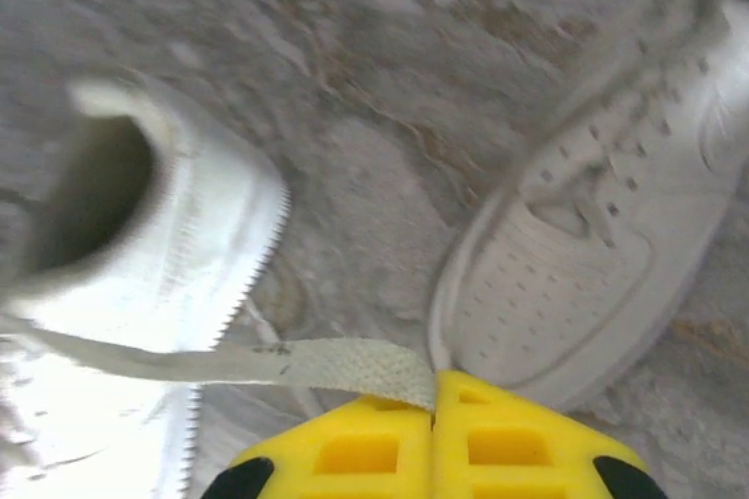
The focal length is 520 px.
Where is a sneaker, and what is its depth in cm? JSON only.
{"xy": [574, 264], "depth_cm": 20.9}
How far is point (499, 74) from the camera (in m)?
0.32
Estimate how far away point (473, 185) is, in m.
0.30
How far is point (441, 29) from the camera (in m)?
0.34
